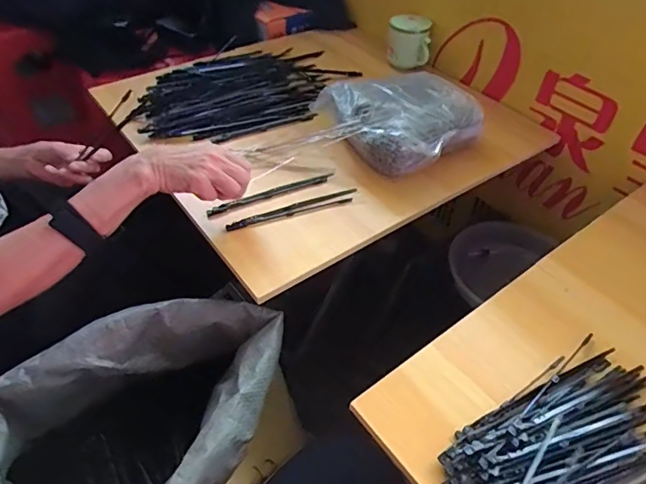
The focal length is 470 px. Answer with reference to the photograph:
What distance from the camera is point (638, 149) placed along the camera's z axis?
710mm

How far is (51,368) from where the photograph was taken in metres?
0.59

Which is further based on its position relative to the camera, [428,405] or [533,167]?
[533,167]

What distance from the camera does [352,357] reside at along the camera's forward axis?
948mm

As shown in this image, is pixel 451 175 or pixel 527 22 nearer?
pixel 451 175

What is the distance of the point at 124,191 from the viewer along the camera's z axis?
52.6 cm

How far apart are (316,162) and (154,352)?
1.154 ft

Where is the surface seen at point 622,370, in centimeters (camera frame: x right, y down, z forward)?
(30.4, 13.0, 47.0)

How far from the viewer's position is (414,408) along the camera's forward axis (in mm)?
455

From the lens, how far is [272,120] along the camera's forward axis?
0.79m

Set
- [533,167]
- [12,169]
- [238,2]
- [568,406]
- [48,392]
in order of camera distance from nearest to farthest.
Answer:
[568,406] < [48,392] < [12,169] < [533,167] < [238,2]

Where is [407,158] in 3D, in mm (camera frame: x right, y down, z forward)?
(120, -119, 669)

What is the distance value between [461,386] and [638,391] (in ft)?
0.56

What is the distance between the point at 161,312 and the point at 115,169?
19.1 cm

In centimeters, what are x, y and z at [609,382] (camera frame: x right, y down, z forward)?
(28.2, 13.9, 45.6)

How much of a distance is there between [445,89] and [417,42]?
20.6cm

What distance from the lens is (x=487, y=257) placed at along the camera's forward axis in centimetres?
88.3

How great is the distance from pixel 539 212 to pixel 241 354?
0.64 m

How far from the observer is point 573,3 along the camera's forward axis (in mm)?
879

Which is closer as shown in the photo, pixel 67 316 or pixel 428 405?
pixel 428 405

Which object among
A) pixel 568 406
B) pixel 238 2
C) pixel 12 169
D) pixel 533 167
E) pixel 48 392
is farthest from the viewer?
pixel 238 2

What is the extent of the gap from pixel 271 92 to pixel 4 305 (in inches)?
20.27

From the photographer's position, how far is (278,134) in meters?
0.76
